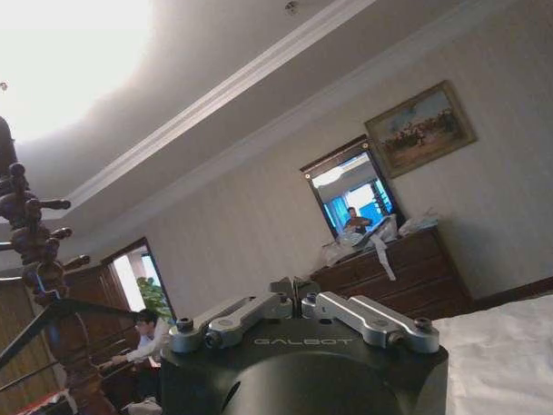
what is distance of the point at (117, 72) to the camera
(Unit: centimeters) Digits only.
226.0
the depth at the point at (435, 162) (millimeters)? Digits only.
3299
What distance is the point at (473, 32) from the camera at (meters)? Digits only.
3.118
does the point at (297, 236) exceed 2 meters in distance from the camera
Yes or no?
Yes
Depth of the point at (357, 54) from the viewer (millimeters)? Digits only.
3194
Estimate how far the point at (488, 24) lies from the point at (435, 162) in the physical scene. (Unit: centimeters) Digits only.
125.3
